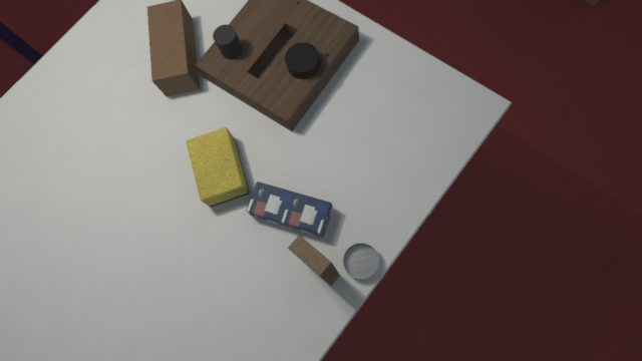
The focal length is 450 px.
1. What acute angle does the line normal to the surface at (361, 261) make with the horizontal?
90 deg
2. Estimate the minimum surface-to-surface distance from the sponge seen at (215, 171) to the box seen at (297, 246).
5 inches
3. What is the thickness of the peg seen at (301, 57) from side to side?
2 inches
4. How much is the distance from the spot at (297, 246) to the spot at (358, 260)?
6 inches
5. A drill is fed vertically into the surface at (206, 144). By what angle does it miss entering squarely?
0 deg
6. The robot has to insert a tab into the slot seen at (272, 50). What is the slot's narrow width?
1 inch
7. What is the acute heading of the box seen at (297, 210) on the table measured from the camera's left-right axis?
18 deg
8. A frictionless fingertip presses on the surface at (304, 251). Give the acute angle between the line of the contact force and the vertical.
0 deg
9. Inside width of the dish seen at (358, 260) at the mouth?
2 inches
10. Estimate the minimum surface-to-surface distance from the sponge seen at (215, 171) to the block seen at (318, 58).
2 inches
